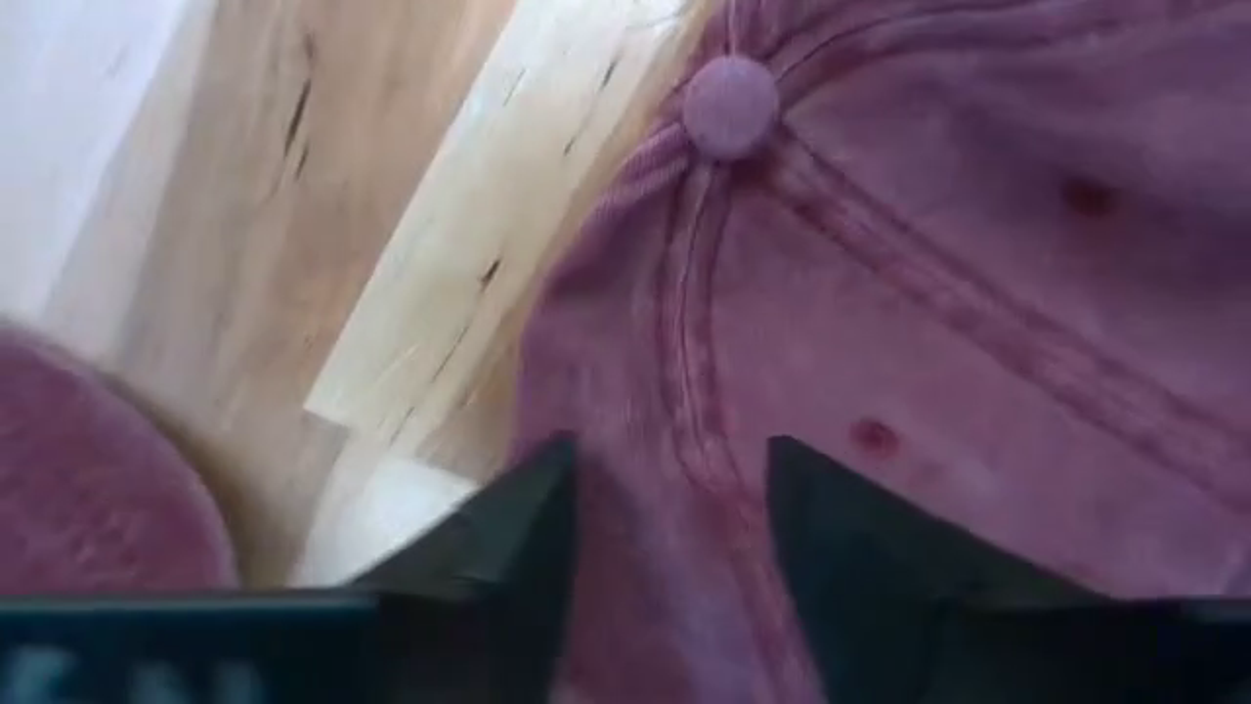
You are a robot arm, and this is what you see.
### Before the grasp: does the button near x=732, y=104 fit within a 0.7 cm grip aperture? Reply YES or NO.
NO

